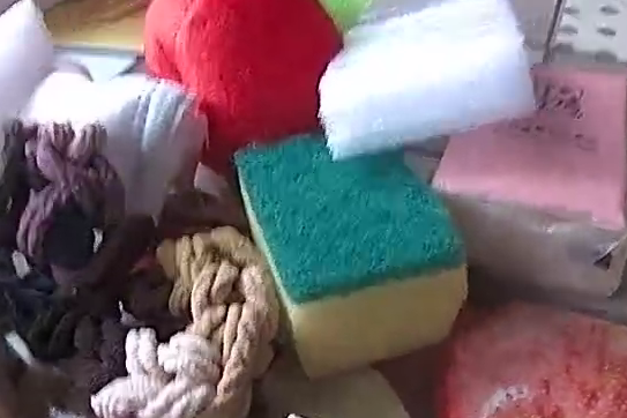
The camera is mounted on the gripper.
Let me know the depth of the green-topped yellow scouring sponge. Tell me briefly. 15.1cm from the camera.
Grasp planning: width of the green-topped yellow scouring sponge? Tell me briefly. 4.1cm or so.
